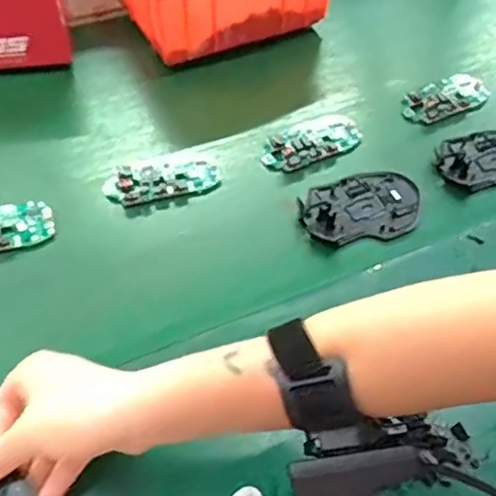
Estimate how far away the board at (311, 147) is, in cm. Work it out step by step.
Edges: (261, 161), (357, 127)
Physical span ≈ 9.7 cm
Span in pixels = sqrt((357 - 261)^2 + (161 - 127)^2) = 102 px
Focal length ≈ 640 px
Depth = focal length * physical span / span in pixels = 640 * 9.7 / 102 = 60.9 cm
